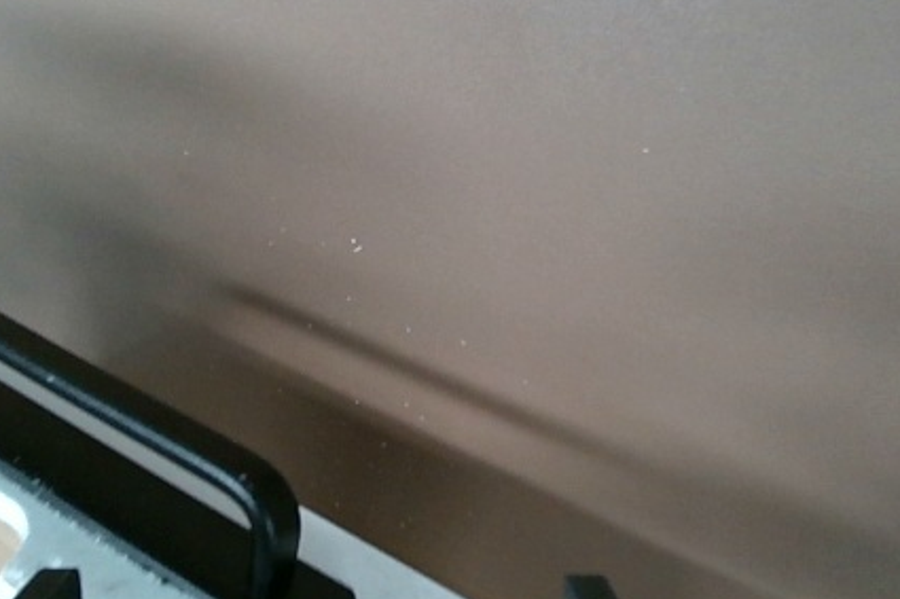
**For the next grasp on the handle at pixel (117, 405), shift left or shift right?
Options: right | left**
left

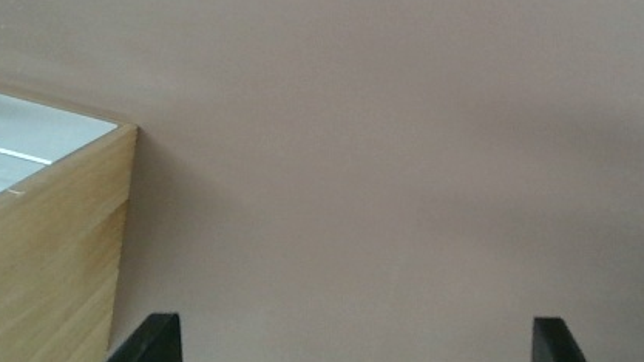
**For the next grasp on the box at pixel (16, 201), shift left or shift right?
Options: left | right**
left

